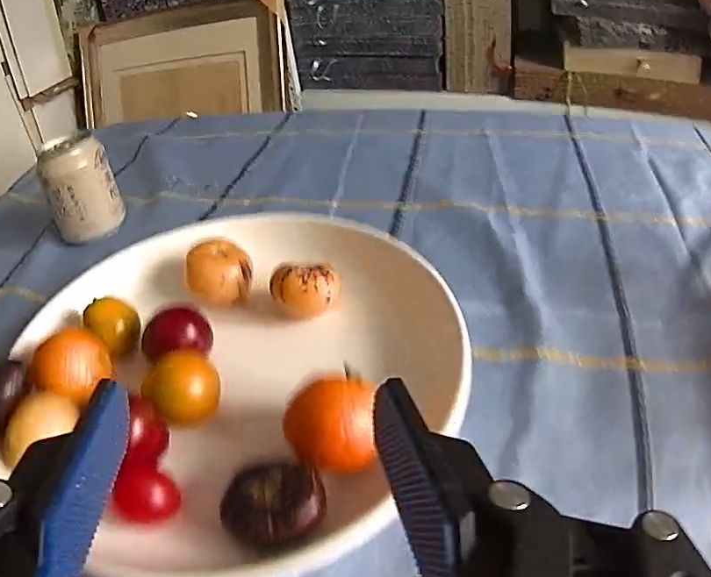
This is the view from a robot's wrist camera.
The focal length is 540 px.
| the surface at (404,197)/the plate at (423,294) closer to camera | The plate at (423,294). |
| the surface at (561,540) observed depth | 3in. |
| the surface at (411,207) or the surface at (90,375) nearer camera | The surface at (90,375). |
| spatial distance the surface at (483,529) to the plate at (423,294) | 9in. |
